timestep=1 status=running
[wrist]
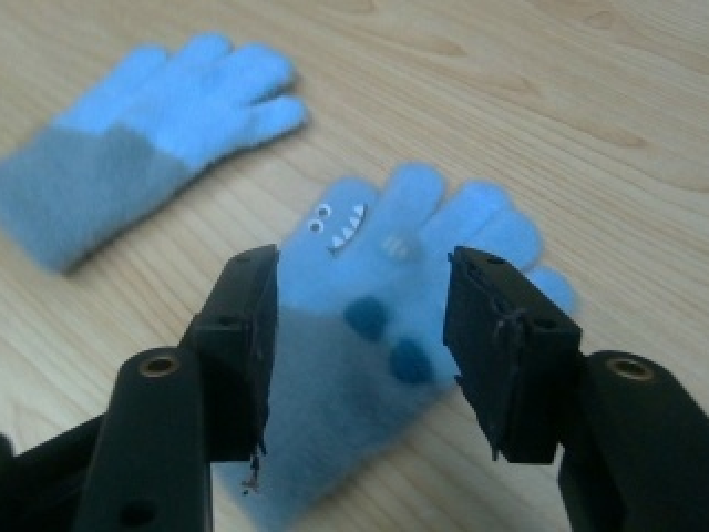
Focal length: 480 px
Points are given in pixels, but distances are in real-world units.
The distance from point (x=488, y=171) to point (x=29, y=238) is one hundred sixty-seven millimetres.
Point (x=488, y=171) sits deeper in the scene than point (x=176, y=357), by one hundred twenty-two millimetres.
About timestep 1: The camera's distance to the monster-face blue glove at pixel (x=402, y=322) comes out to one hundred sixty-two millimetres.
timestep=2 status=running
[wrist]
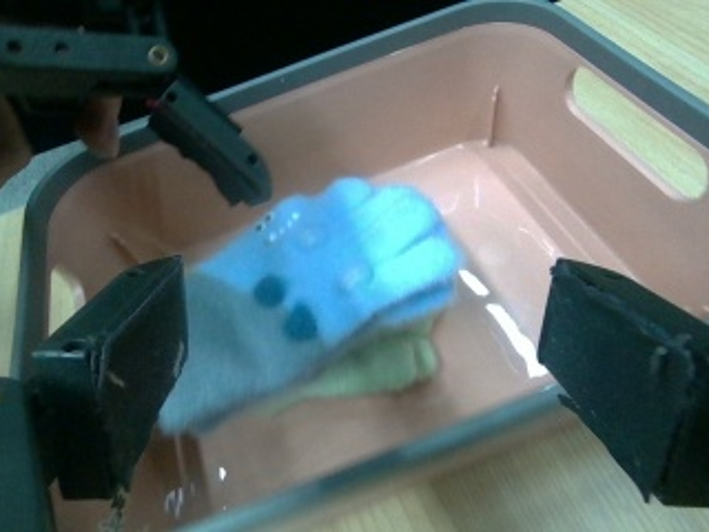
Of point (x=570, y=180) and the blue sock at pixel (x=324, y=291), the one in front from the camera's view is the blue sock at pixel (x=324, y=291).
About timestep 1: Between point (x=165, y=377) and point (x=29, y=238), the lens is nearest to point (x=165, y=377).
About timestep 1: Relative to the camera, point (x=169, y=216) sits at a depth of one hundred seventy-eight millimetres.
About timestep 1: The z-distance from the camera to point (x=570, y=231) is one hundred eighty-one millimetres.
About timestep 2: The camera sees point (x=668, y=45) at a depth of three hundred forty-two millimetres.
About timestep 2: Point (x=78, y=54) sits one hundred sixteen millimetres from the camera.
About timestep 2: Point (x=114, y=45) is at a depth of one hundred twenty-one millimetres.
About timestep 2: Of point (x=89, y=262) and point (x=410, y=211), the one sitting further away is point (x=89, y=262).
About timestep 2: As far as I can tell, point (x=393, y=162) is three hundred two millimetres from the camera.
